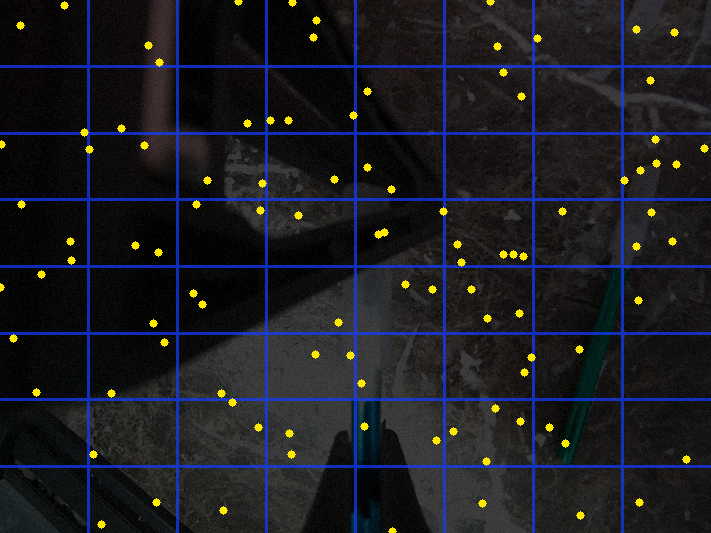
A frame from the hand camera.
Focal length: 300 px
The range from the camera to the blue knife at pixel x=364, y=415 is 7.7 cm.
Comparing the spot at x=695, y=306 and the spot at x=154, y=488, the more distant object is the spot at x=154, y=488.
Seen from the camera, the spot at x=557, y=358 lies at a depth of 15.4 cm.
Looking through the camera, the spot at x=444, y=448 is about 16.4 cm away.
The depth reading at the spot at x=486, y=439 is 15.9 cm.
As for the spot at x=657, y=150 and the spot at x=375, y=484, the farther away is the spot at x=657, y=150.
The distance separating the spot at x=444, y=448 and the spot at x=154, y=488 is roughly 20.1 cm.
